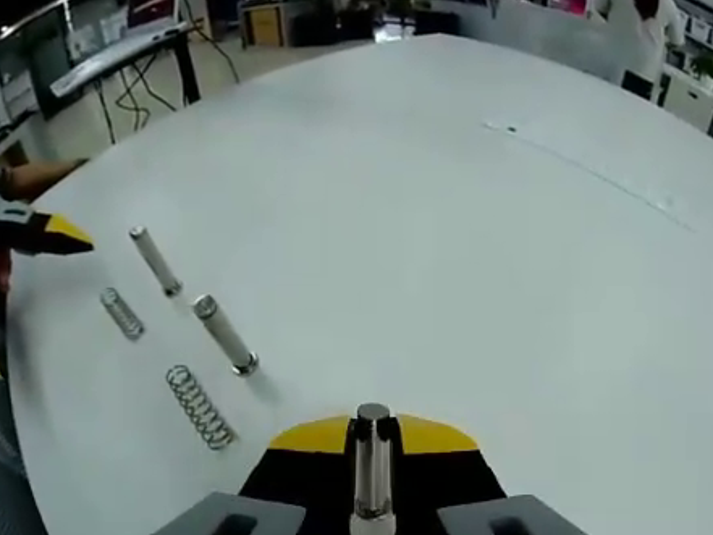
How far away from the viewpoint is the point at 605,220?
0.825 ft

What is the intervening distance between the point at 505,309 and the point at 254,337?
15.4 cm

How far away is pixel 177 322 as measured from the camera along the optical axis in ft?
0.675

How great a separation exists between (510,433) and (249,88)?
25.11 inches

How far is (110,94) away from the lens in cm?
260.1

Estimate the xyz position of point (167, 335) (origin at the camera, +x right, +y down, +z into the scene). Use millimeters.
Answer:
(-125, 44, 199)

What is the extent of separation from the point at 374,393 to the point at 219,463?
0.090 m

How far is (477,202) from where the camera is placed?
0.891 ft

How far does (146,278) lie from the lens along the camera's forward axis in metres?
0.236

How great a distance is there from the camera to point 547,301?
0.649 ft

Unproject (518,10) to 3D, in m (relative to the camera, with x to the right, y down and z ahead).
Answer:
(0.529, -0.852, 0.797)

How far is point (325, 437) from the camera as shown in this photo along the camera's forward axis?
9.2cm

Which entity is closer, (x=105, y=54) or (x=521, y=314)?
(x=521, y=314)

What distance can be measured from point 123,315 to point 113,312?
0.013 meters

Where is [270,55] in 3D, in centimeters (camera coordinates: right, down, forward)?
(-104.6, -257.8, 350.4)

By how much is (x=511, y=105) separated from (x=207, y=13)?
5.596 m

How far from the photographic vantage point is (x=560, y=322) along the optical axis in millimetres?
186

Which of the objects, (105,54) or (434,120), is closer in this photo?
(434,120)

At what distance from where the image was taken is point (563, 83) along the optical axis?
56.1 cm

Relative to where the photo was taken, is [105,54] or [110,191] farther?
[105,54]

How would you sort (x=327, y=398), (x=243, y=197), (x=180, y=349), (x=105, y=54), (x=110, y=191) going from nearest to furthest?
(x=327, y=398) → (x=180, y=349) → (x=243, y=197) → (x=110, y=191) → (x=105, y=54)

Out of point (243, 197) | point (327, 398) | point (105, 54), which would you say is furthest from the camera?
point (105, 54)

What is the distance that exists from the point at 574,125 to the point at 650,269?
0.953ft
